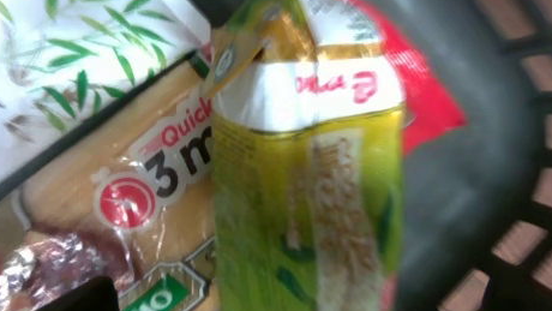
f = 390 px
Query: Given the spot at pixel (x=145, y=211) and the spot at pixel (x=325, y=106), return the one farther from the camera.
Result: spot at pixel (x=145, y=211)
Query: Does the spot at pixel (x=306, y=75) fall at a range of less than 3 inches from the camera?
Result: no
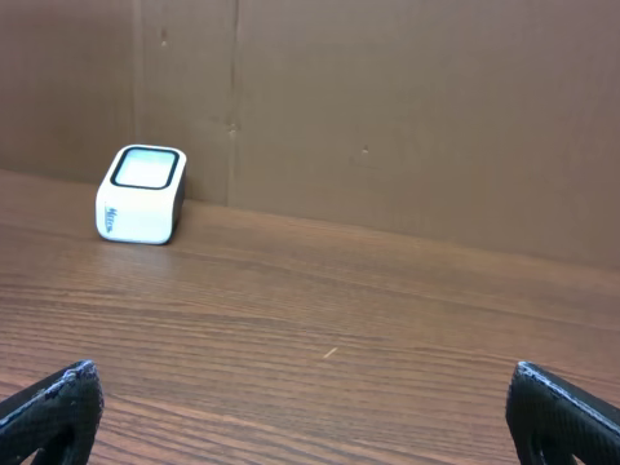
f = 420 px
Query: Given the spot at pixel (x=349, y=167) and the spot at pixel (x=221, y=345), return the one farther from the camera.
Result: spot at pixel (x=349, y=167)
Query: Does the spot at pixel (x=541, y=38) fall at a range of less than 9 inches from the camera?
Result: no
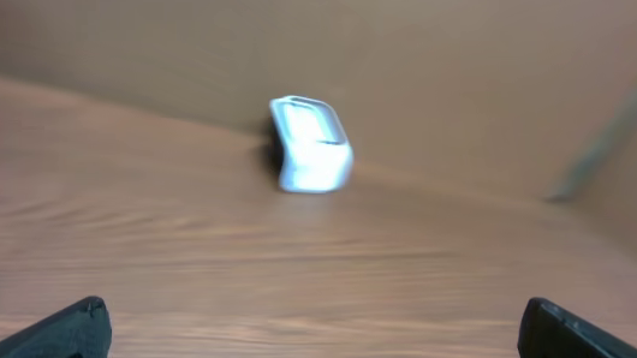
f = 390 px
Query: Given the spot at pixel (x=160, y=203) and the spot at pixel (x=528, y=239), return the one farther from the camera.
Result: spot at pixel (x=528, y=239)
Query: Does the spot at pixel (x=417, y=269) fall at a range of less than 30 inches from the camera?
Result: yes
